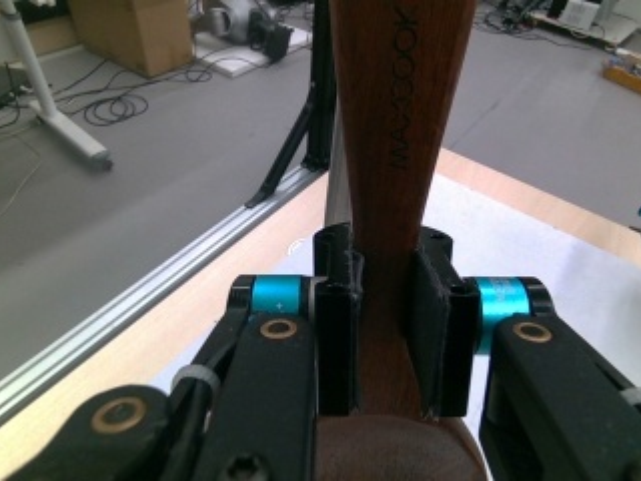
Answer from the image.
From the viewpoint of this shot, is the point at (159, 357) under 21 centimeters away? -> nope
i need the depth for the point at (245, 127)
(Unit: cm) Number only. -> 188.9
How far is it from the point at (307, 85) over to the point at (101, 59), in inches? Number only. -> 41.3
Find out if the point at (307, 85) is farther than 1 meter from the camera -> yep
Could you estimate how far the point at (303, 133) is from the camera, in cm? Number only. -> 161.5
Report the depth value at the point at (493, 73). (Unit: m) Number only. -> 2.532
